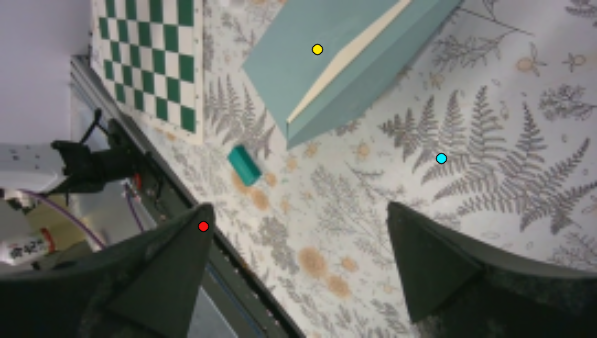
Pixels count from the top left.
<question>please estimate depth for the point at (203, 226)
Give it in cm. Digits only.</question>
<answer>13.4</answer>
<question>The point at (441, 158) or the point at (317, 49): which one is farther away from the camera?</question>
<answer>point at (317, 49)</answer>
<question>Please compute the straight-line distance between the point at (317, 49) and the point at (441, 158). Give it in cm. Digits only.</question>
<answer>15.7</answer>
